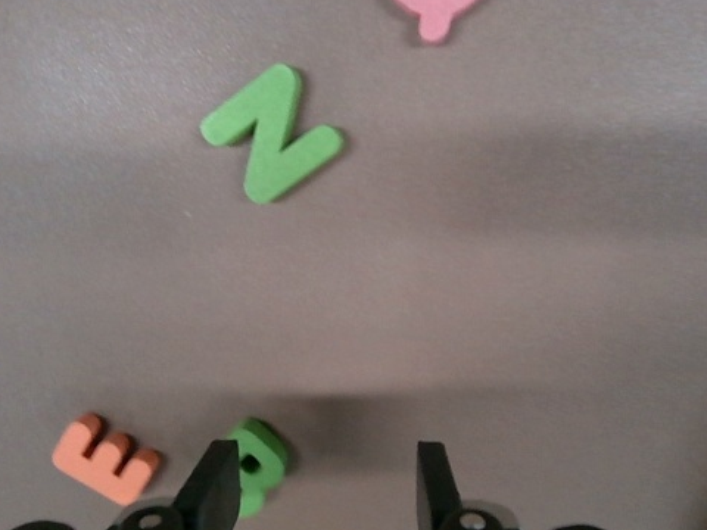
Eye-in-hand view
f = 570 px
The small green letter @ [255, 464] has a depth from the camera of 0.193 meters.
The camera sees the point at [261, 408] at a depth of 0.192 meters.
Measured point to point, the point at [261, 408] and the small green letter @ [255, 464] are 0.020 meters apart.
From the lens, the point at [115, 271] is about 0.184 meters away.
The distance from the camera to the point at [115, 142] comes out to 0.174 meters.
The range from the camera to the point at [373, 286] is 0.179 meters.
The depth at the point at [137, 379] is 0.192 meters.
The distance from the camera to the point at [146, 100] is 0.171 meters.
